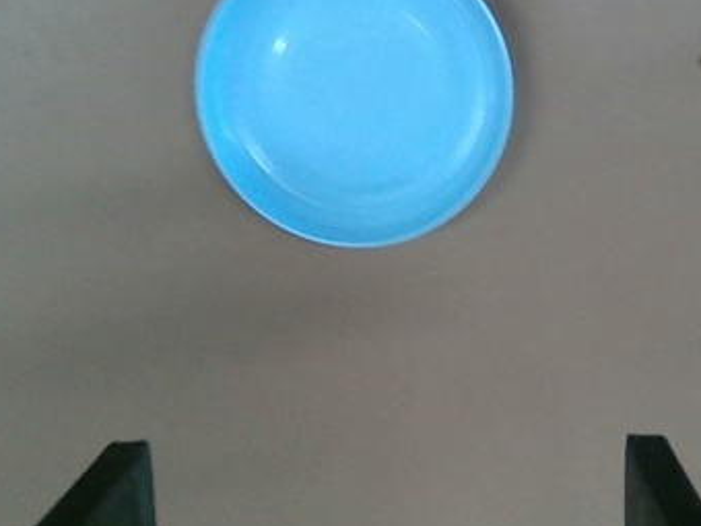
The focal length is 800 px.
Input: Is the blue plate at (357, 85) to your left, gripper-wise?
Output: yes
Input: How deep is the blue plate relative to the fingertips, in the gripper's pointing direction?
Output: 14 in
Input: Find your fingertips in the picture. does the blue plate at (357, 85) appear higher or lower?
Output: higher
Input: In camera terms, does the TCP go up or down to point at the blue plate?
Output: up
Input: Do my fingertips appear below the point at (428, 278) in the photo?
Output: yes
